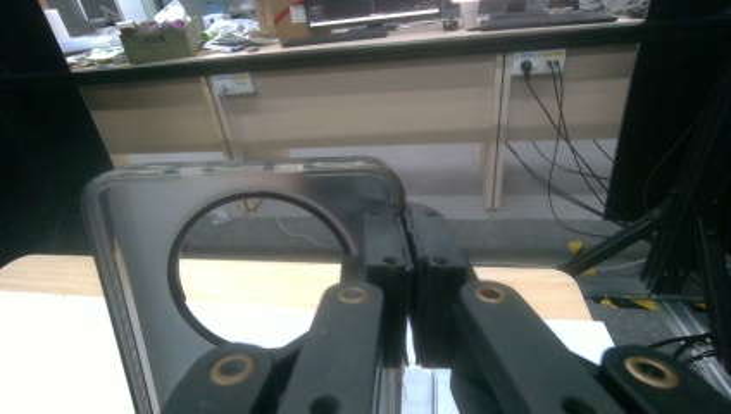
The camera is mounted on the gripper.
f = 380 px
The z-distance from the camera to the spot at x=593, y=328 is 33.4 centimetres.
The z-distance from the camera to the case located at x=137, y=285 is 14.0 centimetres.
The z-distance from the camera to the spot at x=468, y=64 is 142.1 centimetres.
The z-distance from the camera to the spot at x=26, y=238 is 125.2 centimetres.
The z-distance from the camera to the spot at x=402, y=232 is 9.8 centimetres.
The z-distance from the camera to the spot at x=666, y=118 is 107.8 centimetres.
